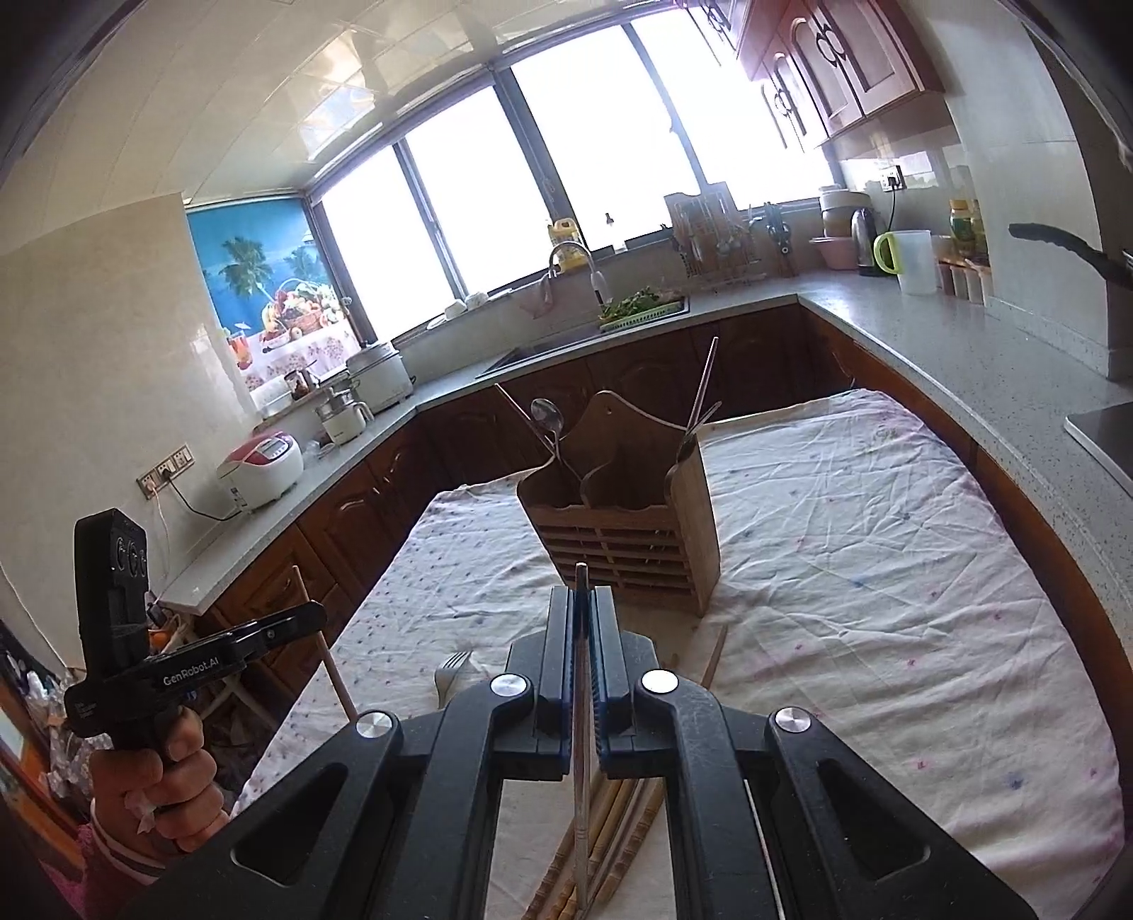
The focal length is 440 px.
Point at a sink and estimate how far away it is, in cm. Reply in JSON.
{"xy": [567, 347], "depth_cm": 139.9}
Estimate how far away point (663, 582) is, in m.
0.353
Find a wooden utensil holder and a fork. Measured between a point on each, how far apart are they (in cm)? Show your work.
Wooden utensil holder: at (631, 528), depth ≈ 33.4 cm
Fork: at (450, 671), depth ≈ 38.1 cm
Offset across the image ≈ 21.8 cm
Depth offset = 38.1 - 33.4 = 4.7 cm
Distance = sqrt(offset across the image^2 + depth offset^2) = sqrt(21.8^2 + 4.7^2) = 22.3 cm
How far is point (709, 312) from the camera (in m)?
1.194
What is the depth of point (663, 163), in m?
1.533
